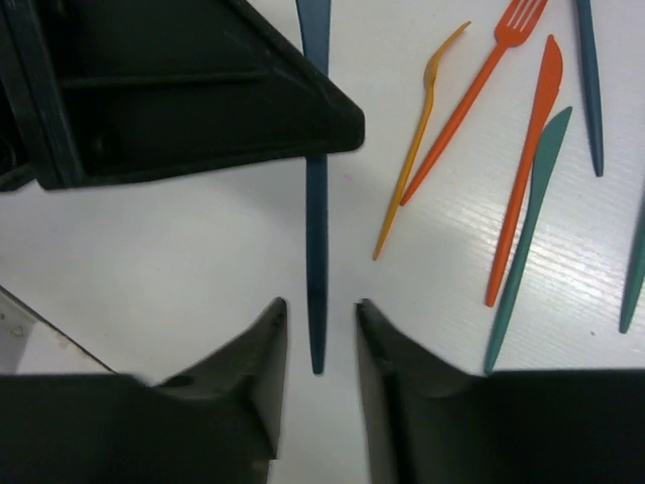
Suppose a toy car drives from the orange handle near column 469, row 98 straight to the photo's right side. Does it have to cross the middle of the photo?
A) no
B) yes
A
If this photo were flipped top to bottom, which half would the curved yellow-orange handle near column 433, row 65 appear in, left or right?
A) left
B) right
B
